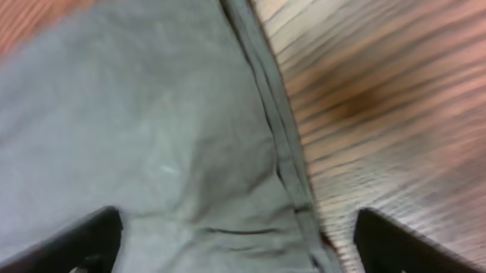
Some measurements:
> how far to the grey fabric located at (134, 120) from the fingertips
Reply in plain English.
Estimated at 0.108 metres.
